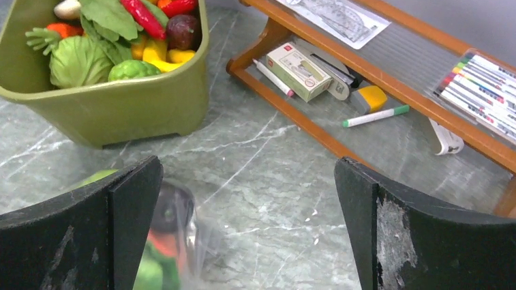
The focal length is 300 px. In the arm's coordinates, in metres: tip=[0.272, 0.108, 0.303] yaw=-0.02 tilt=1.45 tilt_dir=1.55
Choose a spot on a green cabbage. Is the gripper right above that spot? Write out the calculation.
Green cabbage: at (80, 64)
Where the gripper would land: (253, 260)
Offset right in the picture ~ -0.264 m
Offset up in the picture ~ 0.254 m
Picture right, in the arm's axes = (cos(yaw), sin(yaw)) = (cos(-0.02), sin(-0.02)) = (1.000, -0.020)
Picture up, in the arm's axes = (-sin(yaw), cos(yaw)) = (0.020, 1.000)
Move = offset right * picture right + offset up * picture up = -0.264 * (1.000, -0.020) + 0.254 * (0.020, 1.000) = (-0.259, 0.259) m
New position = tip + move = (0.272, 0.108) + (-0.259, 0.259) = (0.013, 0.367) m
Length of the move = sqrt((-0.259)**2 + 0.259**2) = 0.366 m
Lined up (within 0.02 m)? 0.366 >= 0.02, so no
